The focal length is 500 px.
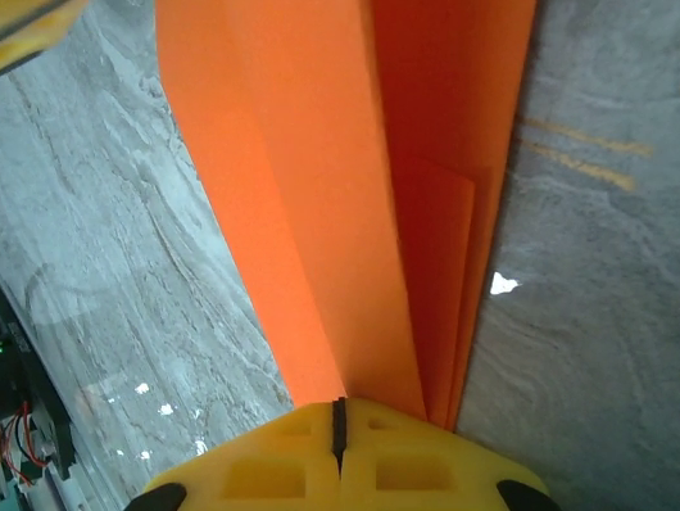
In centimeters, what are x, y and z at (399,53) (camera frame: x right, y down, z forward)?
(0.8, -2.6, 6.4)

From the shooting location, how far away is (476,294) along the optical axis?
68mm

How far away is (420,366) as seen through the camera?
0.078 meters

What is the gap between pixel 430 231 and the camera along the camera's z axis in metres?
0.070

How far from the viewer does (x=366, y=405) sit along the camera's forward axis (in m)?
0.089

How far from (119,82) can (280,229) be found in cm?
8.2

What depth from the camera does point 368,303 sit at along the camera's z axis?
81 millimetres

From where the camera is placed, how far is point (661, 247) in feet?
0.167

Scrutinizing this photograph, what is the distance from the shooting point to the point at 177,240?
0.452 feet

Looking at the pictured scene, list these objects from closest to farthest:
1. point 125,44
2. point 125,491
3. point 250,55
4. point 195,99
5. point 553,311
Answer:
1. point 553,311
2. point 250,55
3. point 195,99
4. point 125,44
5. point 125,491

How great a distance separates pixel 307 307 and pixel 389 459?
0.033m

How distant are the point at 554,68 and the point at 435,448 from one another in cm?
5.2

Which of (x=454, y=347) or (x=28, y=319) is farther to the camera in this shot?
(x=28, y=319)

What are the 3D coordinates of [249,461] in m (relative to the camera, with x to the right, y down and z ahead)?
(-0.013, 0.029, 0.072)

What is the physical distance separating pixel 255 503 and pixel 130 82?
0.386 ft

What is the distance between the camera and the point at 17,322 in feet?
1.370

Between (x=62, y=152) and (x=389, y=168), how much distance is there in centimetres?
17.8

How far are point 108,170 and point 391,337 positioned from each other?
5.02 inches

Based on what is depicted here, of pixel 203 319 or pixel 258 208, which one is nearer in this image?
pixel 258 208

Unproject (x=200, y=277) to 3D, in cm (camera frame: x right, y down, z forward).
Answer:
(-3.7, 0.6, 13.2)

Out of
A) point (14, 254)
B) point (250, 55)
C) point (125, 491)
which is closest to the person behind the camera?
point (250, 55)

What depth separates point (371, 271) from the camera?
0.078 meters

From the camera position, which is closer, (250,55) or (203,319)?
(250,55)
